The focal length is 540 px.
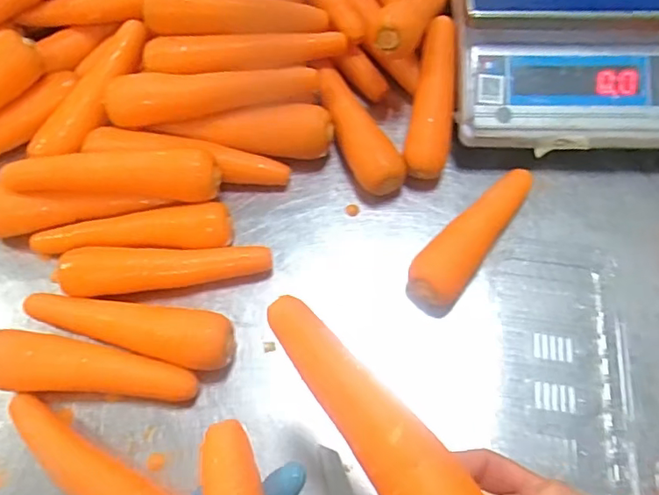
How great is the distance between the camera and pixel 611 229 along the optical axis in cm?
52.3

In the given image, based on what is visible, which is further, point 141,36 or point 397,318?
point 141,36

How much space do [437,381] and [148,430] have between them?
24.5cm

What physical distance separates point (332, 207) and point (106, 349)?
0.798ft

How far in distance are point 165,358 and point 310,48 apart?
339 millimetres

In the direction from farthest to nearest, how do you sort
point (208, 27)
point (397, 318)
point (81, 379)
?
1. point (208, 27)
2. point (397, 318)
3. point (81, 379)

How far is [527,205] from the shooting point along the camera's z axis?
21.13 inches

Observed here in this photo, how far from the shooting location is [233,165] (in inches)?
20.61

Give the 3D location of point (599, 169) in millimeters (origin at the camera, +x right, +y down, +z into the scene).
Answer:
(275, -79, 554)

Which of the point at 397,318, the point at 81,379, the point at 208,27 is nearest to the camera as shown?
the point at 81,379

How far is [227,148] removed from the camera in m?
0.54

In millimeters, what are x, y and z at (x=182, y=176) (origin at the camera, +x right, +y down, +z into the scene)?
(-130, -63, 484)

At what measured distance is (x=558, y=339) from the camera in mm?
479

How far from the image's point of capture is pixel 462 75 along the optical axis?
1.751 ft

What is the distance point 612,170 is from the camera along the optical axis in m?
0.56

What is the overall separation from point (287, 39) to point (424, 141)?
0.18 m

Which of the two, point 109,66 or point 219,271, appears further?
point 109,66

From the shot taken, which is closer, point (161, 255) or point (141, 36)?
point (161, 255)

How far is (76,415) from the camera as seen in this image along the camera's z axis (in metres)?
0.45

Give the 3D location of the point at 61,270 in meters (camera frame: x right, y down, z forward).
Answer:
(-0.235, 0.020, 0.479)

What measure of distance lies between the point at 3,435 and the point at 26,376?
6.0 centimetres

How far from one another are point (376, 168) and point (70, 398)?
33.7cm

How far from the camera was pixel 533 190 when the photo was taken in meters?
0.54
